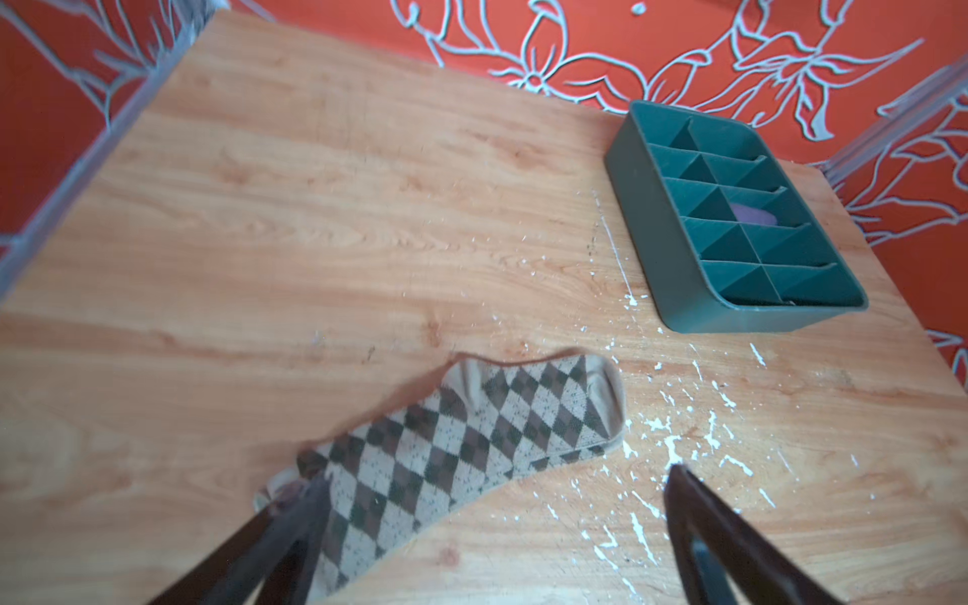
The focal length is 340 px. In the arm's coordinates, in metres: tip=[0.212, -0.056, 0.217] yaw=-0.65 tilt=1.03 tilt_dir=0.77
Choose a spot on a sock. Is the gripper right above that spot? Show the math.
Sock: pixel (505, 423)
Going straight down, the gripper lands at: (424, 503)
Offset right in the image ≈ 0.066 m
Offset up in the image ≈ 0.057 m
Image right, in the arm's axes = (cos(yaw), sin(yaw)) = (cos(-0.65), sin(-0.65)) = (0.796, -0.605)
Image up, in the arm's axes = (-sin(yaw), cos(yaw)) = (0.605, 0.796)
Move = offset right × image right + offset up × image up = 0.066 × (0.796, -0.605) + 0.057 × (0.605, 0.796) = (0.087, 0.005) m
Goal = tip + move = (0.212, -0.056) + (0.087, 0.005) = (0.299, -0.051) m
Length of the move = √(0.087² + 0.005²) = 0.087 m
Lined up (within 0.02 m)? 0.087 ≥ 0.02, so no
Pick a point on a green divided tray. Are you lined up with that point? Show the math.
Green divided tray: pixel (734, 276)
Going straight down, the gripper lands at: (424, 503)
Offset right in the image ≈ 0.354 m
Offset up in the image ≈ 0.224 m
Image right, in the arm's axes = (cos(yaw), sin(yaw)) = (cos(-0.65), sin(-0.65)) = (0.796, -0.605)
Image up, in the arm's axes = (-sin(yaw), cos(yaw)) = (0.605, 0.796)
Move = offset right × image right + offset up × image up = 0.354 × (0.796, -0.605) + 0.224 × (0.605, 0.796) = (0.417, -0.036) m
Goal = tip + move = (0.212, -0.056) + (0.417, -0.036) = (0.629, -0.092) m
Length of the move = √(0.417² + (-0.036)²) = 0.419 m
Lined up (within 0.02 m)? 0.419 ≥ 0.02, so no
